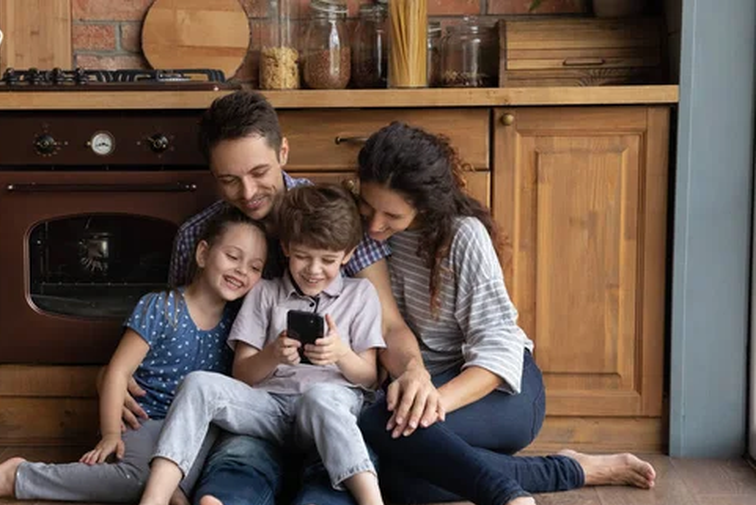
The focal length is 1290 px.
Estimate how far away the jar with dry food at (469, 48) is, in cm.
334.0
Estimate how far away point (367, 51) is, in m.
3.39
